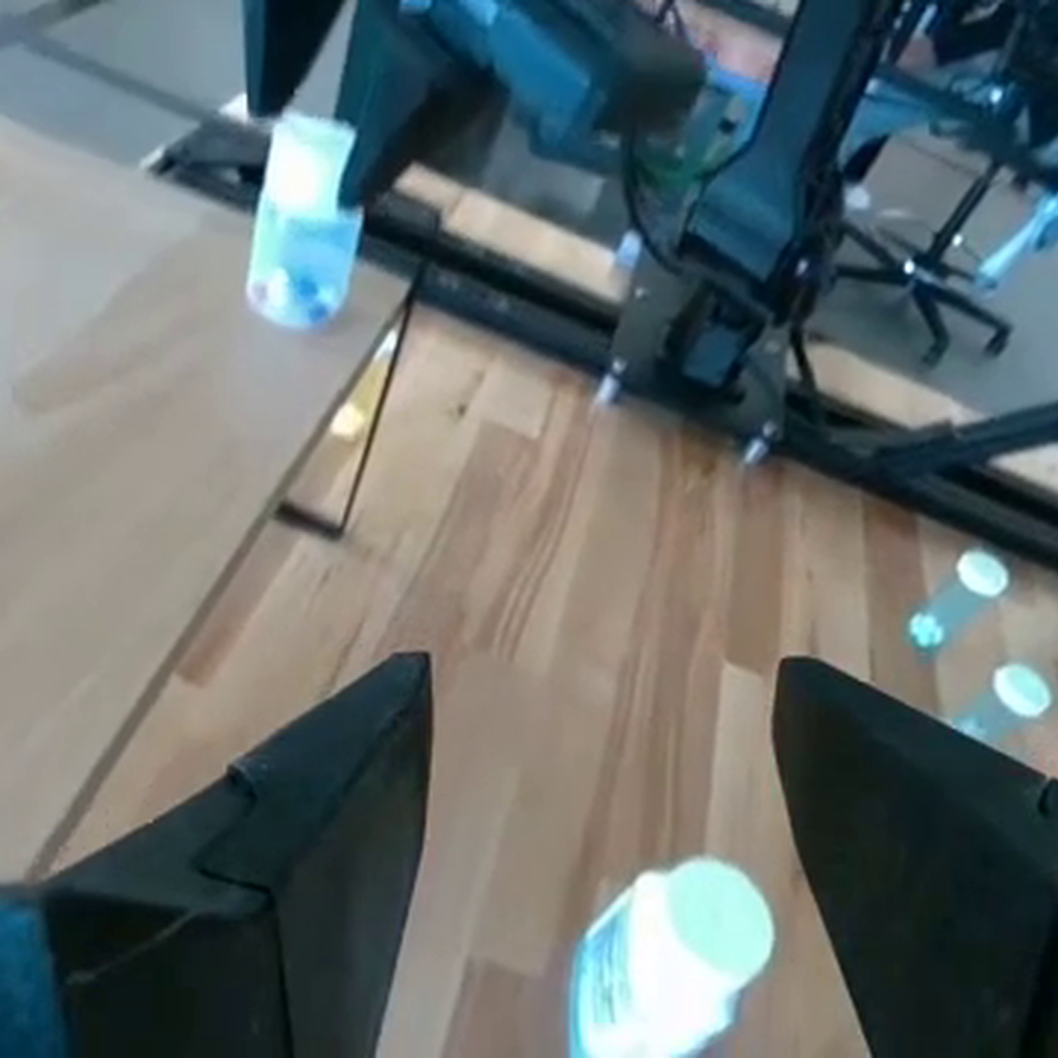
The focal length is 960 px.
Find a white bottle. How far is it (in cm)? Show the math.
Location: (304, 251)
Endpoints: (287, 326), (328, 121)
Size in the image = √((328 − 287)² + (326 − 121)²) = 209 px
Actual size ≈ 6.9 cm
Depth = focal length × actual size ÷ size in the image = 960 × 6.9 ÷ 209 = 31.7 cm
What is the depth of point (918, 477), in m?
0.66
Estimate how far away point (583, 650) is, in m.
0.47
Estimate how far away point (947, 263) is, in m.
2.99
